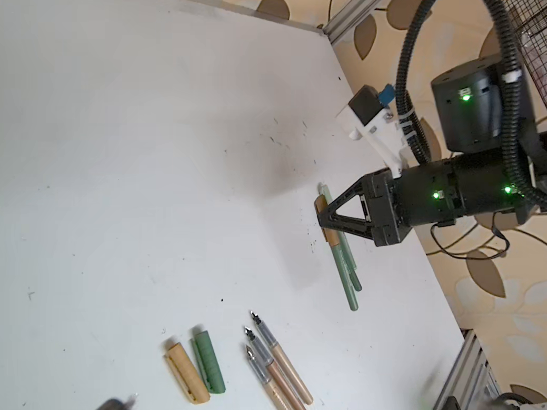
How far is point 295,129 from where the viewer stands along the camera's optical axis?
1.949 ft

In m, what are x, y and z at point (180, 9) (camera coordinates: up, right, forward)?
(0.257, -0.127, 0.522)

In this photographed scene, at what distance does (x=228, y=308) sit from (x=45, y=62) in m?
0.291

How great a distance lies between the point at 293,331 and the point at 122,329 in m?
0.201

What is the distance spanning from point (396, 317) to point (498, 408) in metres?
0.549

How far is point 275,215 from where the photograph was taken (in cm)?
49.0

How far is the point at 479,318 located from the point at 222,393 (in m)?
0.659

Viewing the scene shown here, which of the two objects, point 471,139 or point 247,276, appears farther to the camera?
point 247,276

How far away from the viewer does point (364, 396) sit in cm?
47.0

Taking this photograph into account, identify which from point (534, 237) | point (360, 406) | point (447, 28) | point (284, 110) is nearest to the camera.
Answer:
point (360, 406)

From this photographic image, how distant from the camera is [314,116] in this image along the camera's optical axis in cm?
64.8

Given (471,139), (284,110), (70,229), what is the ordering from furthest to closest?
(284,110) → (70,229) → (471,139)

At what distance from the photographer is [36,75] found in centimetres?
35.8

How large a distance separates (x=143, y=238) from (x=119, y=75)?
18.1cm

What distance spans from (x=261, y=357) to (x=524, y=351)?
65.2cm

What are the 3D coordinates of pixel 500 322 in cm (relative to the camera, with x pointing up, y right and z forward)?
(-24.2, 50.3, 72.3)

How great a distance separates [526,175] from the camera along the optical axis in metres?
0.274

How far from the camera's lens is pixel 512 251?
2.243 feet

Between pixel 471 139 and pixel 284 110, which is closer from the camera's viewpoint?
pixel 471 139

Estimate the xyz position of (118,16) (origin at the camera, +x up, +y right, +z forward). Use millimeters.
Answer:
(208, -181, 446)

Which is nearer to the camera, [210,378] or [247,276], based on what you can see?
[210,378]

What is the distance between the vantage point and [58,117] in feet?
1.167

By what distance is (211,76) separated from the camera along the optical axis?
51.3cm
